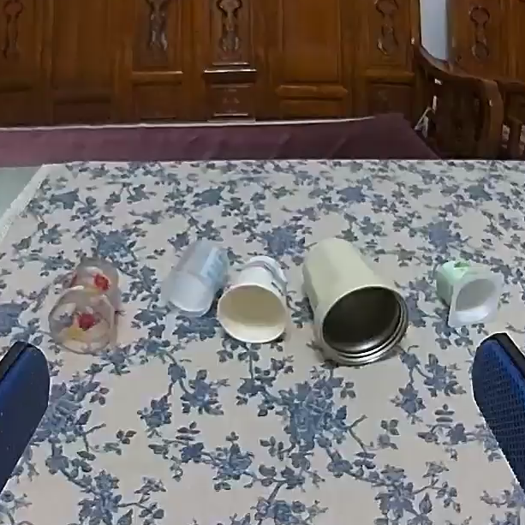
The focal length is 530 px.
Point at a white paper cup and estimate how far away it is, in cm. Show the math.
Location: (252, 309)
Edge pixels: (218, 303), (286, 296)
Apparent size = sqrt((286 - 218)^2 + (303 - 296)^2) = 68 px
Real size ≈ 7.0 cm
Distance from the camera = focal length * real size / apparent size = 530 * 7.0 / 68 = 54.6 cm
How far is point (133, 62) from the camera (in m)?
1.565
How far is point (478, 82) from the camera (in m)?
1.104
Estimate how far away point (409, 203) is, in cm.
82.7
